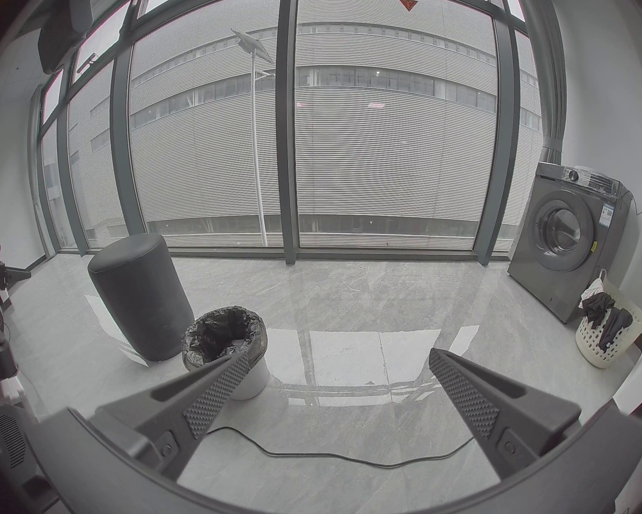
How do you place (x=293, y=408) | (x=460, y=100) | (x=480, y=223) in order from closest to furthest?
1. (x=293, y=408)
2. (x=460, y=100)
3. (x=480, y=223)

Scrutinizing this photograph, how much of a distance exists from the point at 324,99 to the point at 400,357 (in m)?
1.361

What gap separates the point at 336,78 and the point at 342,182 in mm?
640

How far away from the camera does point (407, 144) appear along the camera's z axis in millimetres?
1019

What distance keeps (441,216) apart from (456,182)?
0.842 feet

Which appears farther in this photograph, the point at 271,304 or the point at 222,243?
the point at 222,243

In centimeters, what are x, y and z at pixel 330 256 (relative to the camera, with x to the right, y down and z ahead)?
(6.8, -0.4, 135.0)

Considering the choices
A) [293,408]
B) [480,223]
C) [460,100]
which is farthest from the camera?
[480,223]

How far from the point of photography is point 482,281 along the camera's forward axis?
40.67 inches

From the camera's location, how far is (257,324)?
527 millimetres

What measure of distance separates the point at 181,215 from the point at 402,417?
1.815 m

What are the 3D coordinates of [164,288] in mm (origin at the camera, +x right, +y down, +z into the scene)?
(-567, 115, 596)

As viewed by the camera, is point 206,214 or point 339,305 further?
point 206,214

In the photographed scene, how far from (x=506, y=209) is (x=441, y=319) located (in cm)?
105.5

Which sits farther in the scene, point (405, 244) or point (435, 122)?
point (405, 244)

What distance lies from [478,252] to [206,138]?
2.154m

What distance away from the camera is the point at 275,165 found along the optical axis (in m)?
1.149

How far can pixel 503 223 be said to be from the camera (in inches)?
43.07

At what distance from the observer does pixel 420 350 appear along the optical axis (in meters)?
0.671

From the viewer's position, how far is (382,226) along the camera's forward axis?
128.6 cm

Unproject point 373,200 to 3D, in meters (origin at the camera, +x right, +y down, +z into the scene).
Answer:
(0.336, -0.366, 1.207)

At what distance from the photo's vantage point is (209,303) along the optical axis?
0.951m

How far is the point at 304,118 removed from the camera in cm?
100.1
